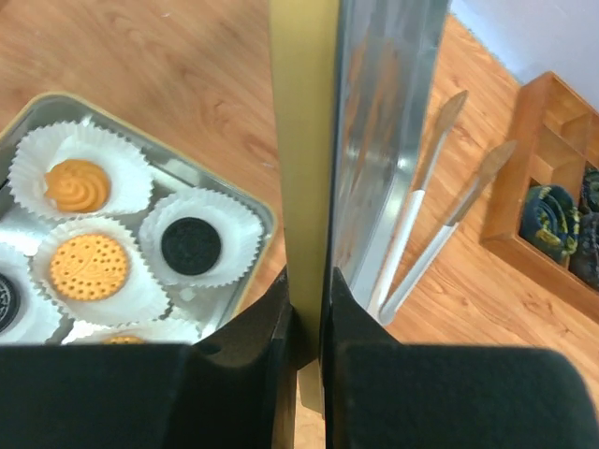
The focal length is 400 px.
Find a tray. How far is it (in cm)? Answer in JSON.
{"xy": [580, 149], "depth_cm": 53.5}
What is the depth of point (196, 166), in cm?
32.4
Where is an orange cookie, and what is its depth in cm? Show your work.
Pixel: (90, 264)
Endpoints: (89, 234), (89, 300)
Size in the image = 300 - 234 = 66 px
Physical size ≈ 4.7 cm
Distance from the camera = focal length × physical size / size in the image = 400 × 4.7 / 66 = 28.5 cm
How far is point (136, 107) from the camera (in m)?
0.338
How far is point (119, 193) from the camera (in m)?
0.313
